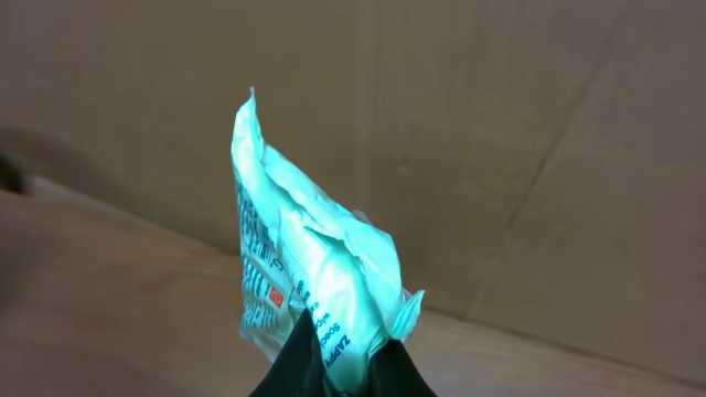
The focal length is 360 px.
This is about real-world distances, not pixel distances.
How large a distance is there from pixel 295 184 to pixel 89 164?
510 millimetres

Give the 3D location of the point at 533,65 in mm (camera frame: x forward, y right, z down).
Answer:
(203, 105, -75)

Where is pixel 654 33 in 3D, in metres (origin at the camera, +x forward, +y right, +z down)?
(0.175, 0.151, -0.081)

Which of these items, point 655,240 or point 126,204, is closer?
point 655,240

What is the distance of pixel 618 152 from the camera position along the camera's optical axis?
224mm

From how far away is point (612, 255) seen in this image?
0.29 m

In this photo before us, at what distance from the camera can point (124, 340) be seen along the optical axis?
1.367 ft

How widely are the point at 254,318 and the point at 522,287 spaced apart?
313 mm

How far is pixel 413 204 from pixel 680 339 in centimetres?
28.7

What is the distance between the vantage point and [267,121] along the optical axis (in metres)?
0.30

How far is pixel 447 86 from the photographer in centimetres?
22.9

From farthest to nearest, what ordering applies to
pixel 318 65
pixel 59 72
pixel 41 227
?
pixel 41 227 > pixel 59 72 > pixel 318 65

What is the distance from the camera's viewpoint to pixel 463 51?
8.26 inches

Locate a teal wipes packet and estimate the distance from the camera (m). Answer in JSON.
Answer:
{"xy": [295, 270], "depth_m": 0.088}

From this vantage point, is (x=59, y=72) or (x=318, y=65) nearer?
(x=318, y=65)

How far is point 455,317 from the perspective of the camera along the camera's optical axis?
431 millimetres

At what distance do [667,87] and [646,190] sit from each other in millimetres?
77

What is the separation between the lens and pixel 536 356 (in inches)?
15.69
